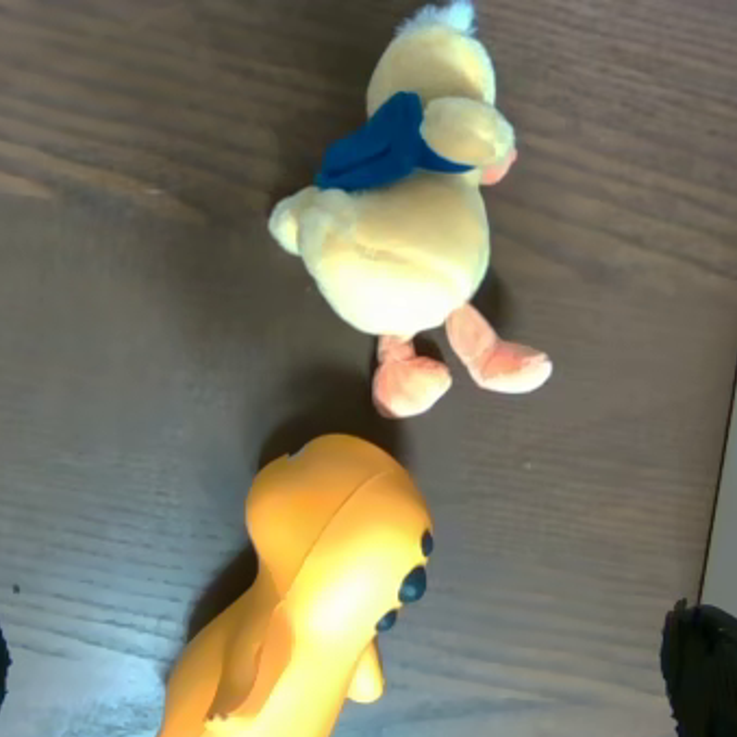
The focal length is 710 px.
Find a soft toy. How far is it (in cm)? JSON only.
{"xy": [388, 231], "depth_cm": 23.5}
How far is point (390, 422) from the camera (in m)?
0.296
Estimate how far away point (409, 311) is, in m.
0.247
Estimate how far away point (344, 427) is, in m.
0.294
